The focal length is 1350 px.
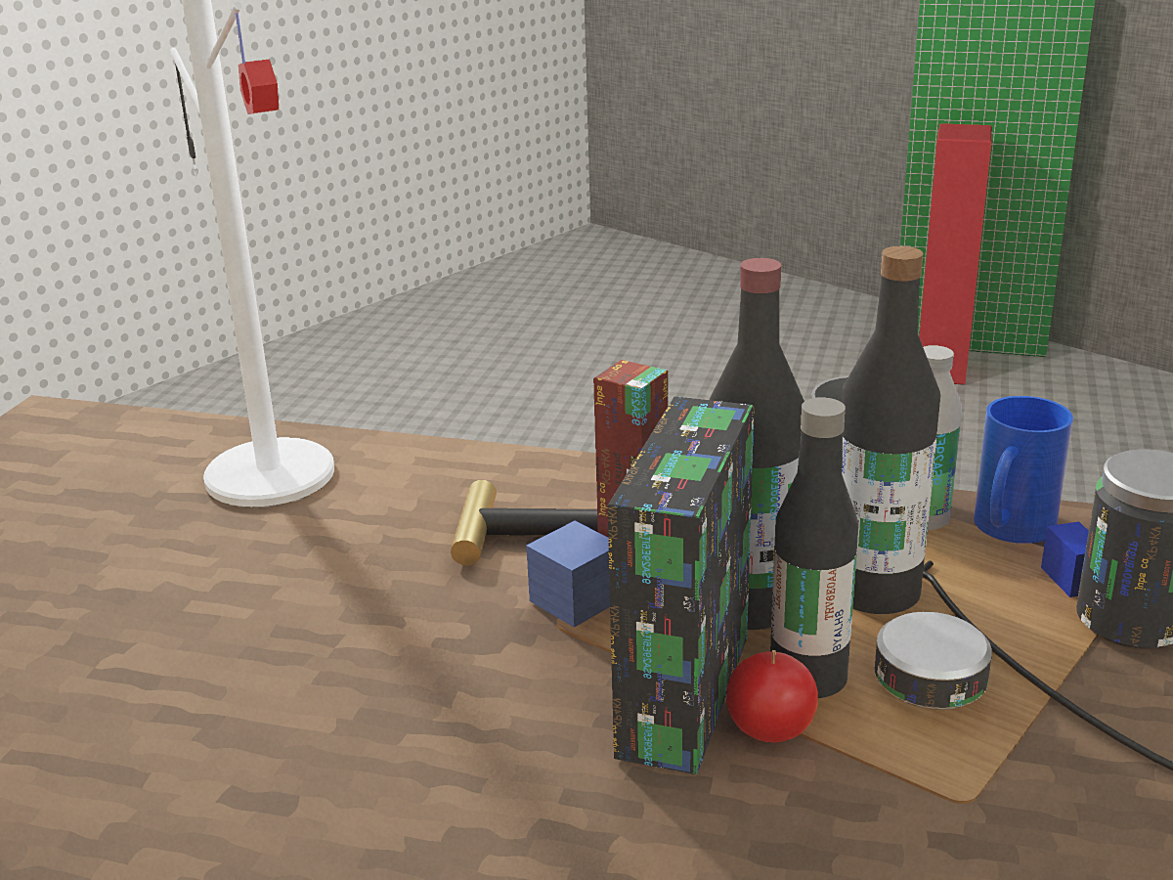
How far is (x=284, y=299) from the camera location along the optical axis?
404.9 cm

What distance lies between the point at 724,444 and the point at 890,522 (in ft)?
0.687

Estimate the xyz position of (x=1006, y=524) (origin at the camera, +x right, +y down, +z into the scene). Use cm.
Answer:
(37.5, 7.6, 120.4)

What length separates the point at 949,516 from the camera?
1.242 meters

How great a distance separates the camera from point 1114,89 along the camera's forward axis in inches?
137.78

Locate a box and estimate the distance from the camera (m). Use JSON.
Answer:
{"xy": [679, 581], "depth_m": 0.879}

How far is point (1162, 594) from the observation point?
103.3cm

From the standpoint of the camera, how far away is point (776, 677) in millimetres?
950

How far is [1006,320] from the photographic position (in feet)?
12.345

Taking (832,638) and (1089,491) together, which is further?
(1089,491)

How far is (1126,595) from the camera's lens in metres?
1.042

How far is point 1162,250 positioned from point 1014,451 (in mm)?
2716

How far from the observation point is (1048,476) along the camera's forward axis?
117.9 centimetres

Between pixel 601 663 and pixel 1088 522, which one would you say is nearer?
pixel 601 663

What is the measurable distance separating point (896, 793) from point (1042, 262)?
118.50 inches

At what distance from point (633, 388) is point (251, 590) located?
0.392 meters

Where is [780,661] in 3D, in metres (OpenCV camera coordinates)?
(0.139, 0.158, 0.963)
